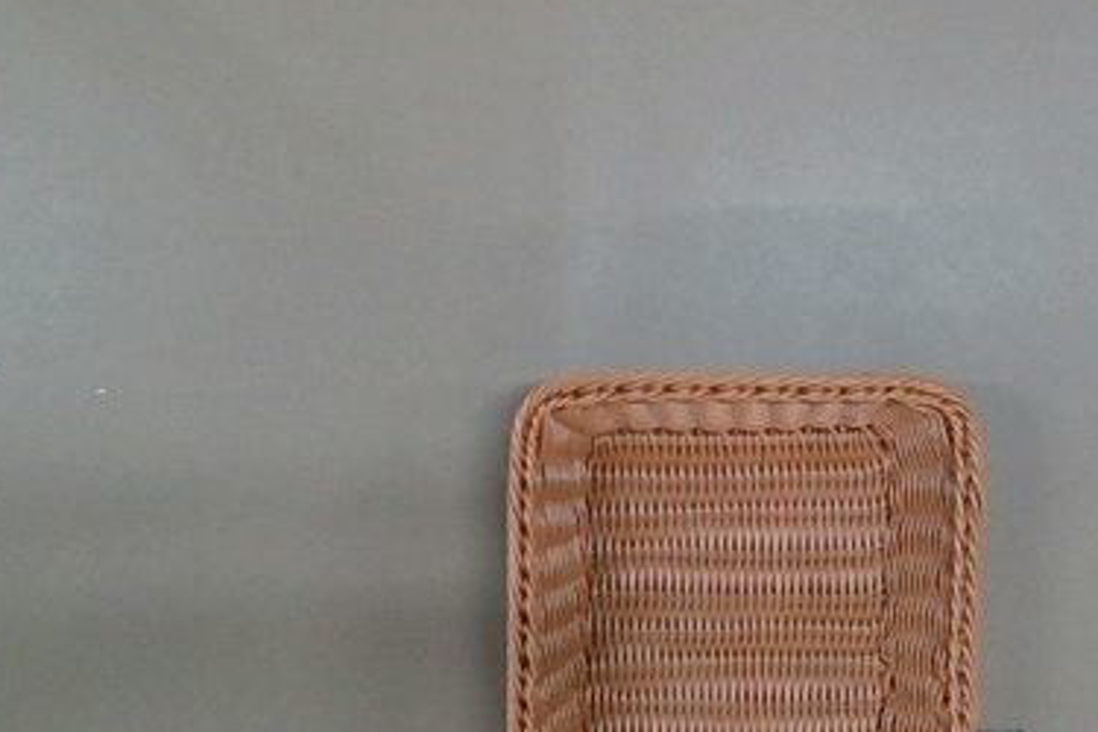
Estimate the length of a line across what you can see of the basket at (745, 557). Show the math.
True size ≈ 24.0 cm
Edges: (511, 698), (974, 701)
Size in the image = √((974 − 511)² + (701 − 698)²) = 463 px
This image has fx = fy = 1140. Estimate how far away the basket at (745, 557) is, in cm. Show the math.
Depth = focal length × true size ÷ size in the image = 1140 × 24.0 ÷ 463 = 59.1 cm
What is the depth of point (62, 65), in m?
0.625
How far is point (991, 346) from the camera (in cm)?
64.9
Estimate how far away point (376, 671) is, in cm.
63.7
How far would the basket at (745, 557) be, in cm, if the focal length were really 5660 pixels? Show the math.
Depth = focal length × true size ÷ size in the image = 5660 × 24.0 ÷ 463 = 293.4 cm
